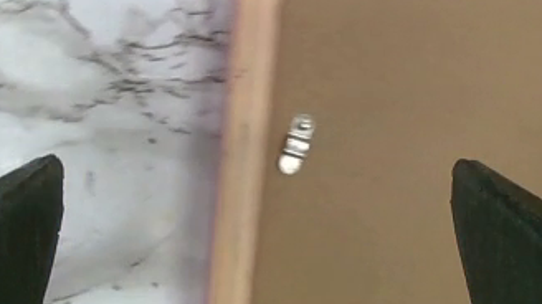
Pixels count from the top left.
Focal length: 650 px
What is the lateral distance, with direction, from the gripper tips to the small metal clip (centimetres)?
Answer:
Right by 1.1 cm.
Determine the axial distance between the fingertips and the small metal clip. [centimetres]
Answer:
6.4 cm.
